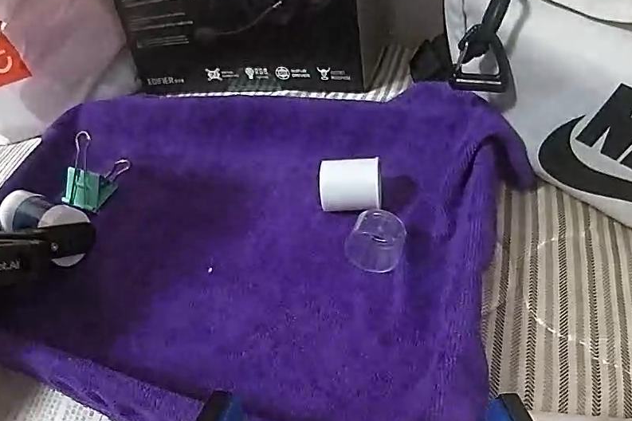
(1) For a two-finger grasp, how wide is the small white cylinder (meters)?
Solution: 0.033 metres
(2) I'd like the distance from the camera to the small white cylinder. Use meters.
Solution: 0.255 metres
